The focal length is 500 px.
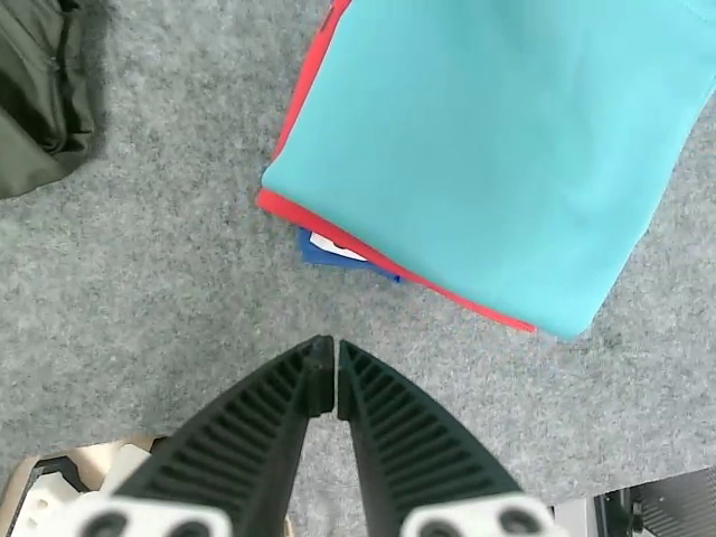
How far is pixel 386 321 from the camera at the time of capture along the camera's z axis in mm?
279

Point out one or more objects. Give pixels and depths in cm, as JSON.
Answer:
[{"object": "teal shirt", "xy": [492, 147], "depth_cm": 19.6}, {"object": "blue shirt", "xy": [319, 255], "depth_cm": 24.2}, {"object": "red shirt", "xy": [274, 201], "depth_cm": 21.8}]

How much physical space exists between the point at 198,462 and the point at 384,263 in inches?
5.49

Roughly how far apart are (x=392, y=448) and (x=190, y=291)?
0.186 m

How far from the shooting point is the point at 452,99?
7.66 inches

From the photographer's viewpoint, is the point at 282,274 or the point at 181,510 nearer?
the point at 181,510

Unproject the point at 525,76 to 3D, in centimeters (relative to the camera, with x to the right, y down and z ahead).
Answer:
(6.0, -7.4, 19.4)

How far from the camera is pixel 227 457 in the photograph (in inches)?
3.52

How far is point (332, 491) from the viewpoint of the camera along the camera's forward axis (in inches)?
11.21

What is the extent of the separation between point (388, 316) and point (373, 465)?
0.188 metres

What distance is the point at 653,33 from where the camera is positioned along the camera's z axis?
0.189 meters

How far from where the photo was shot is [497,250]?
19.9 cm

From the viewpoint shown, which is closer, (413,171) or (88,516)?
(88,516)

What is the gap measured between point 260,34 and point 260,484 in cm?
22.1

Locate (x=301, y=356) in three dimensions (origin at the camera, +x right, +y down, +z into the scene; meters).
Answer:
(-0.017, 0.022, 0.126)

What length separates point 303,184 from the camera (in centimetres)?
19.7

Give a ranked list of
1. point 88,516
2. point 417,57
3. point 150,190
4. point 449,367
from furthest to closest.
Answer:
point 449,367 → point 150,190 → point 417,57 → point 88,516

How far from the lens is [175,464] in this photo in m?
0.086
